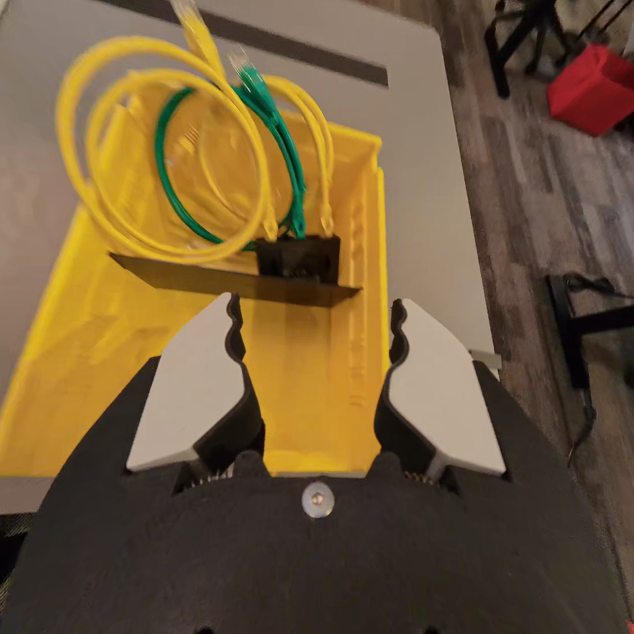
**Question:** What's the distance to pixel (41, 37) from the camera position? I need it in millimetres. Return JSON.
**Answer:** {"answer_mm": 310}

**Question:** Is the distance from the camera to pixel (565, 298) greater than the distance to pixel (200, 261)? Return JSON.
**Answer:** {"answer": true}

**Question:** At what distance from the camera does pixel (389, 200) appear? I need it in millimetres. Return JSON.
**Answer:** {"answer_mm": 366}

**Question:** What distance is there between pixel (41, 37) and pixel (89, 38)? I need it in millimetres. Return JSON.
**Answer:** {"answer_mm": 48}

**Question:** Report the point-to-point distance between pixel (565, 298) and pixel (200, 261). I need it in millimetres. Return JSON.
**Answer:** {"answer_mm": 1721}

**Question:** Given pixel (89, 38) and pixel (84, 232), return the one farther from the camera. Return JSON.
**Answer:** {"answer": "pixel (89, 38)"}

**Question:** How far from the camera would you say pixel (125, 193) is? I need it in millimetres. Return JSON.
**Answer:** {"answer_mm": 206}

